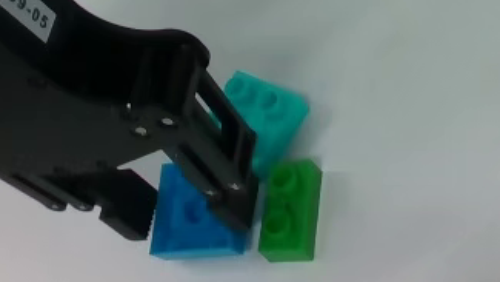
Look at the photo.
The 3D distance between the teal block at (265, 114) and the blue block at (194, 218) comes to 4.2 cm.
